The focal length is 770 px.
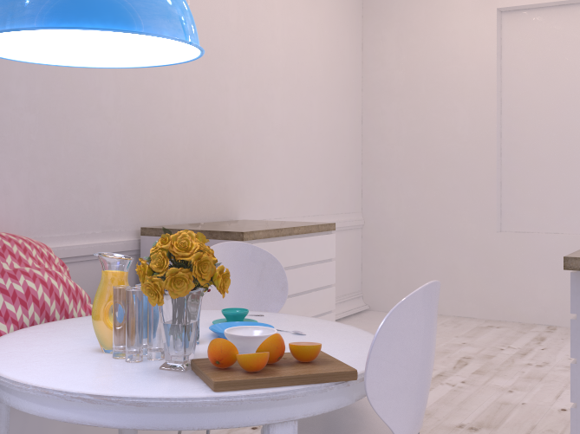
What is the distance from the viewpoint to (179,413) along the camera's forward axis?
5.51 feet

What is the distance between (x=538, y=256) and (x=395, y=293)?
122 cm

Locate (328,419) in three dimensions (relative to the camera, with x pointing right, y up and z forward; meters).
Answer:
(0.10, -0.56, 2.16)

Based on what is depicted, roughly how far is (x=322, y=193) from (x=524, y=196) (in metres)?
1.61

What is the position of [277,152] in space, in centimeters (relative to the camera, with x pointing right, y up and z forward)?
(-9, 46, 544)

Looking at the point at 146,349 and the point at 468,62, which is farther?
the point at 468,62

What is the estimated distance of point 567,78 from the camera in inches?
236

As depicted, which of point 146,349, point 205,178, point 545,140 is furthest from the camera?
point 545,140

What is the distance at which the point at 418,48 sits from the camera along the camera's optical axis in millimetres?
6428

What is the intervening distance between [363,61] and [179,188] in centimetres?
282

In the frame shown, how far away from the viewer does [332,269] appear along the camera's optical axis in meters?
4.66

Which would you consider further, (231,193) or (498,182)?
(498,182)

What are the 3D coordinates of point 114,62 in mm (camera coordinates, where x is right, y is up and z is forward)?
(-497, 436, 2132)

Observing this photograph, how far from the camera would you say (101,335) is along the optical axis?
6.73 ft

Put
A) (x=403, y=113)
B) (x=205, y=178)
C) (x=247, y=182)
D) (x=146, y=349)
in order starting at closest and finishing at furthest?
(x=146, y=349) < (x=205, y=178) < (x=247, y=182) < (x=403, y=113)

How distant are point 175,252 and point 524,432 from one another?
88.7 inches

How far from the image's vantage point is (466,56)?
6234 millimetres

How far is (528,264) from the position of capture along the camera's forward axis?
19.9 ft

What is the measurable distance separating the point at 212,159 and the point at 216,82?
48 centimetres

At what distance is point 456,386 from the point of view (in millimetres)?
4205

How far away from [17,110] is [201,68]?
1.46 meters

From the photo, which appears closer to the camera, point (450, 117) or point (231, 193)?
point (231, 193)

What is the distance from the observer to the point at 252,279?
319 centimetres
